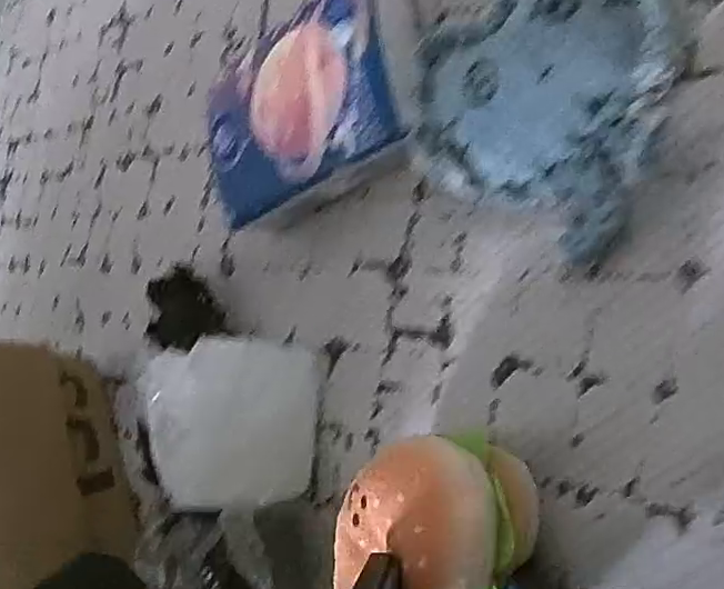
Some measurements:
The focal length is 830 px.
**Of the surface at (171, 249) and the surface at (331, 560), which lies nearer to the camera?
[A] the surface at (171, 249)
[B] the surface at (331, 560)**
[B]

**Which would the camera see as farther away: the surface at (213, 288) or the surface at (126, 65)?
[A] the surface at (213, 288)
[B] the surface at (126, 65)**
[B]

**Check whether the surface at (398, 267) lies at a greater depth than the surface at (536, 8).
[A] Yes
[B] No**
[A]

